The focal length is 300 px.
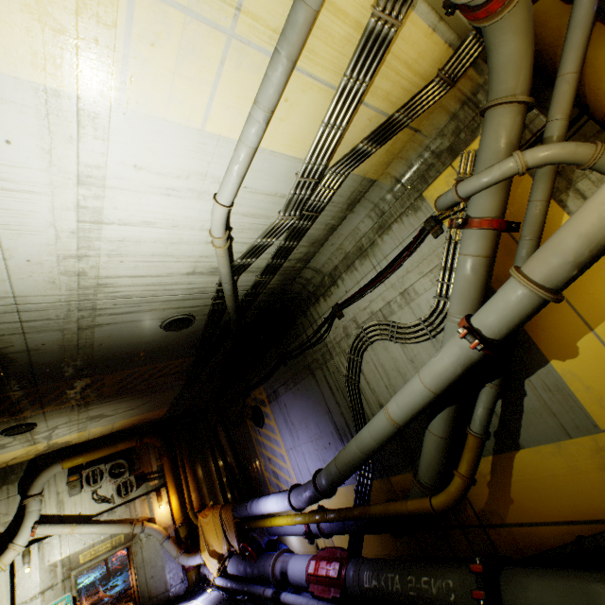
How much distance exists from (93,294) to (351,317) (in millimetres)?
5335

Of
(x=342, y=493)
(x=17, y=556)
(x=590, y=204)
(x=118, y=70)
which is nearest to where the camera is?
(x=118, y=70)

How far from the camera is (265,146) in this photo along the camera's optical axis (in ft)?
14.1

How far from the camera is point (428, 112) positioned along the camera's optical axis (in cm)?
499

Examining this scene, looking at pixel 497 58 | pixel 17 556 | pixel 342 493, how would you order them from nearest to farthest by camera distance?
1. pixel 497 58
2. pixel 342 493
3. pixel 17 556

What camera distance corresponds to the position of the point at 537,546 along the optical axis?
4727mm

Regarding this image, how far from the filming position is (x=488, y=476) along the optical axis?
17.1 ft

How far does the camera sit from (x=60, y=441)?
1228 centimetres

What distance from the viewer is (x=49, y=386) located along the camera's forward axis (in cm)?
784

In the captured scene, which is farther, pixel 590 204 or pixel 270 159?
pixel 270 159

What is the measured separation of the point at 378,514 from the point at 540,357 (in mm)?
4024

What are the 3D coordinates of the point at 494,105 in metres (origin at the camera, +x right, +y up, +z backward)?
(2.57, 2.63, -4.04)

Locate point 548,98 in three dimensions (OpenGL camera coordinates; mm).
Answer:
(3698, 3059, -4543)

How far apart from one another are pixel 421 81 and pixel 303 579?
10696mm

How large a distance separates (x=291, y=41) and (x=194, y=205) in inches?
99.8

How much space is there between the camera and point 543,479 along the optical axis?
460 centimetres

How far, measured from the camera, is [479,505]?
535cm

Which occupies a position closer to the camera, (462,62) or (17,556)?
(462,62)

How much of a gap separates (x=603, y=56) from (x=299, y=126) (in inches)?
146

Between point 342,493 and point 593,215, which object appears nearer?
point 593,215

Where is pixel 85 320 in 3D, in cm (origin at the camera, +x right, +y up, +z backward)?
(-437, -37, -609)

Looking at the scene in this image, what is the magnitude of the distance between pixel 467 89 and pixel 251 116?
361cm

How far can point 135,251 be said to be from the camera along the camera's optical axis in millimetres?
5035
